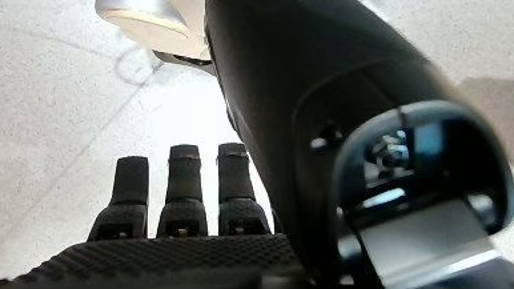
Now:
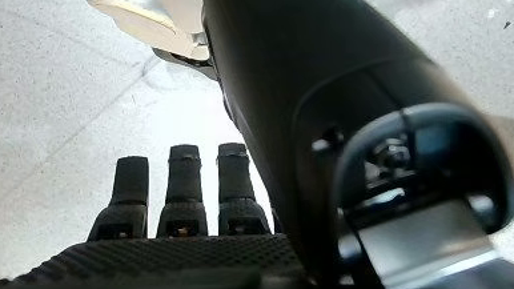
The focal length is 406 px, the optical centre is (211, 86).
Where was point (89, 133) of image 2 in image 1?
[101, 144]
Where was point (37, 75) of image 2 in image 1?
[42, 91]
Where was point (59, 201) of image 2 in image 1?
[79, 214]
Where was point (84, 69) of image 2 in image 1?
[88, 81]
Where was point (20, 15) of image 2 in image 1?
[17, 34]
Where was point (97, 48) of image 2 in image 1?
[99, 58]
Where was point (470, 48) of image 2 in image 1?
[466, 16]
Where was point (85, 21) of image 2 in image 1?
[83, 33]
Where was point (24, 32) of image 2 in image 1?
[23, 50]
